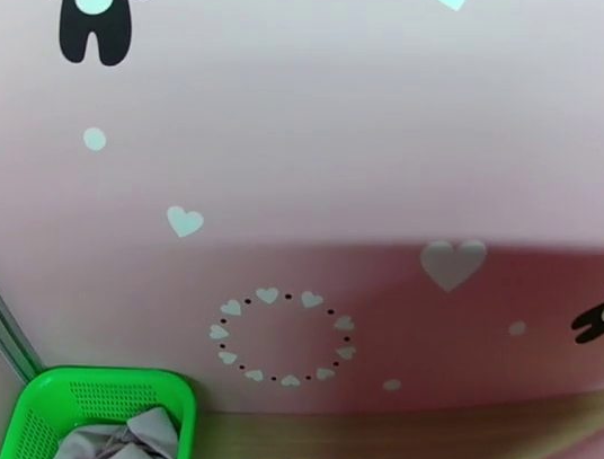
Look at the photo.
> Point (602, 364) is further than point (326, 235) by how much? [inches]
4.4 inches.
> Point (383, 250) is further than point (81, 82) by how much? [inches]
3.8 inches.
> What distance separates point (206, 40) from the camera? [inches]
13.2 inches.
